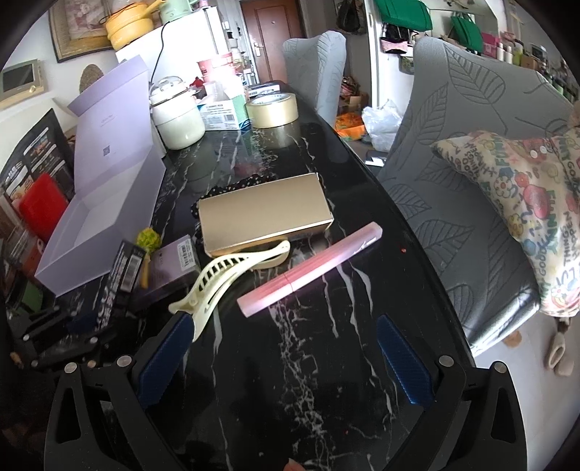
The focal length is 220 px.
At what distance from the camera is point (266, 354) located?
0.143 metres

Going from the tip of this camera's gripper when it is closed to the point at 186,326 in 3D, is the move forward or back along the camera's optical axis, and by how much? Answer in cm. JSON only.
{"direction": "back", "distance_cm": 2.8}

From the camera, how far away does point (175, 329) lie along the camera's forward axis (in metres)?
0.089

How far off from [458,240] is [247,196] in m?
0.299

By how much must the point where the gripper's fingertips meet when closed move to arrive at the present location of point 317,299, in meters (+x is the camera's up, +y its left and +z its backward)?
(-0.003, -0.023, -0.034)

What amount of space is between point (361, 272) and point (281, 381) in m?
0.103

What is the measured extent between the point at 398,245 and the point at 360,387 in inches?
4.85

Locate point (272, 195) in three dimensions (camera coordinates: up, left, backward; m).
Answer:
(0.040, 0.010, -0.169)

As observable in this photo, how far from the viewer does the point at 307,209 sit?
0.167m

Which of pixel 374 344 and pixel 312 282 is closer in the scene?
pixel 374 344

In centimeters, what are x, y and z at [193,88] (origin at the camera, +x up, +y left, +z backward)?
(57.0, 33.2, -59.8)

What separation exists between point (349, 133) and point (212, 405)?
1.971 metres

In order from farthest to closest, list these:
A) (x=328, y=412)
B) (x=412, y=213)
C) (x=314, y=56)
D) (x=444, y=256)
(x=314, y=56) → (x=412, y=213) → (x=444, y=256) → (x=328, y=412)

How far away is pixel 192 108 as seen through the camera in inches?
14.09

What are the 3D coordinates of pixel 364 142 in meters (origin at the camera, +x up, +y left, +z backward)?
(0.906, -0.678, -1.684)

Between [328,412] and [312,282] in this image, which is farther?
[312,282]

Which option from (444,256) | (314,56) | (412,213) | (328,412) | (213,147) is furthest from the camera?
(314,56)

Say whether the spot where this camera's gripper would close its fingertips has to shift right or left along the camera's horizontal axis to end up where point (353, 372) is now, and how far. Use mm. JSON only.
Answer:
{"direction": "right", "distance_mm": 43}

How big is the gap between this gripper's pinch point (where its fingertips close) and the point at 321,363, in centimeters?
4.7

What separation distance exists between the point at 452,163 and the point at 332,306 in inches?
8.73

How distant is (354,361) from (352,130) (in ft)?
6.274

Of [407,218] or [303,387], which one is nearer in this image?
[303,387]

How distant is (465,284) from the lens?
239 millimetres

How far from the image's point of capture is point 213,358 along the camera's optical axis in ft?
0.476

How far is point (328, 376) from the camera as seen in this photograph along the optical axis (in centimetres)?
12.6

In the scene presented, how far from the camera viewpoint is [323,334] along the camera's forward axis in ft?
0.478

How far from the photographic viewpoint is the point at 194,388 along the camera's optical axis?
0.130 m
